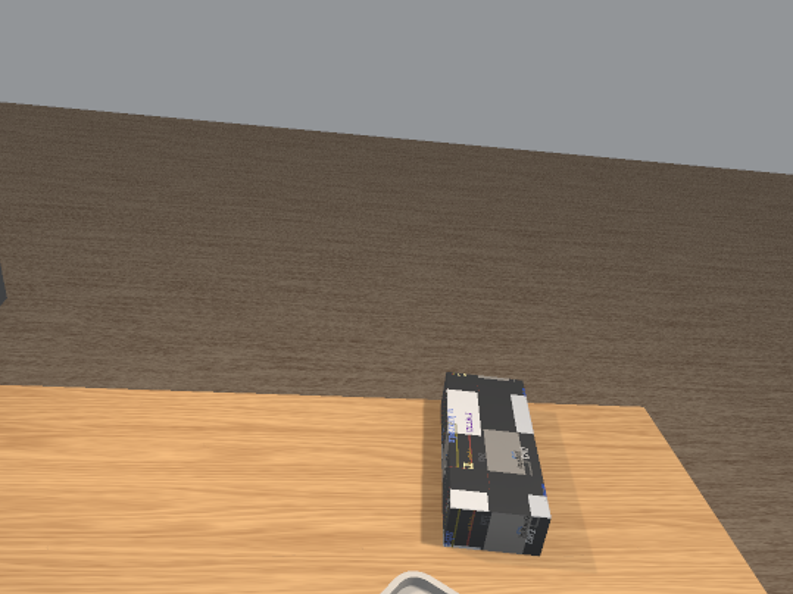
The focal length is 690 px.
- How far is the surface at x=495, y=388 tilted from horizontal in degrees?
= 0
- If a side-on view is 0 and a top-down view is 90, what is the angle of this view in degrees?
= 27
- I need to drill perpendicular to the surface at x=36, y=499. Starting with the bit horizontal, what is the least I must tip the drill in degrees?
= 90
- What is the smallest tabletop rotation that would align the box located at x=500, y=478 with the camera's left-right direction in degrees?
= 87
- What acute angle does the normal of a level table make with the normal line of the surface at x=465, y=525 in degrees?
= 90
